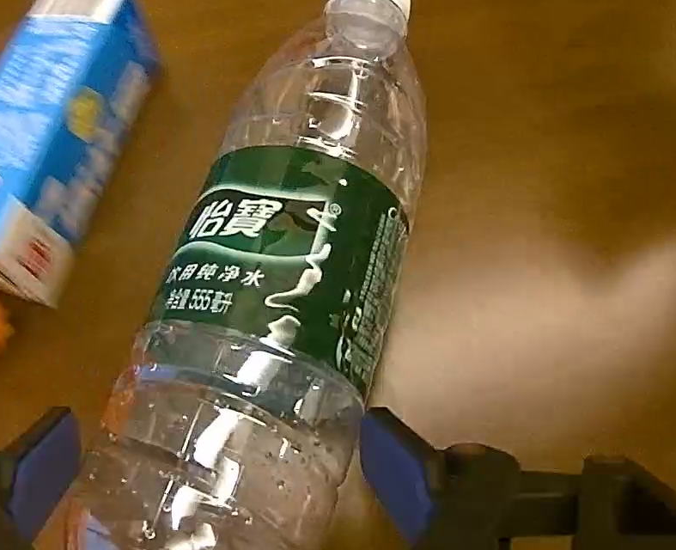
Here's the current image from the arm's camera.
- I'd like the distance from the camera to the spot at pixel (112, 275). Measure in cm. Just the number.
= 22.8
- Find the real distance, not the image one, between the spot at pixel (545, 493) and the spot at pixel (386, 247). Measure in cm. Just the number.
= 7.5
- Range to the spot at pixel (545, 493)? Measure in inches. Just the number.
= 3.6
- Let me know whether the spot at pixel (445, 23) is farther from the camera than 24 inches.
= No
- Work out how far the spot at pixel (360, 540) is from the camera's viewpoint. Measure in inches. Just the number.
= 7.5
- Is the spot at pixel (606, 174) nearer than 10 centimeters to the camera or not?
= No
